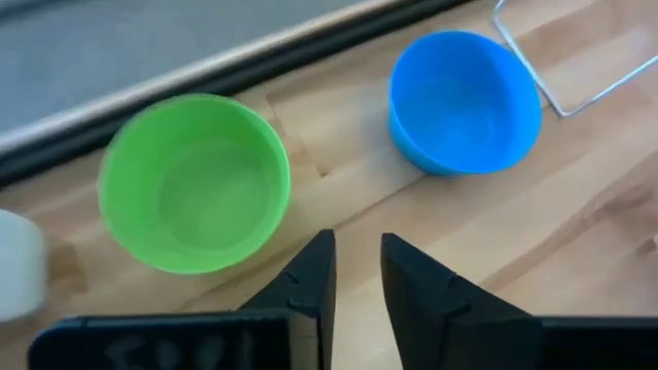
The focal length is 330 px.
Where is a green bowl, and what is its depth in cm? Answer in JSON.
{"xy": [194, 182], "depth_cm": 25.5}
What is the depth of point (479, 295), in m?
0.066
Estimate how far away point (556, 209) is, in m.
0.283
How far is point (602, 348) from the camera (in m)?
0.037
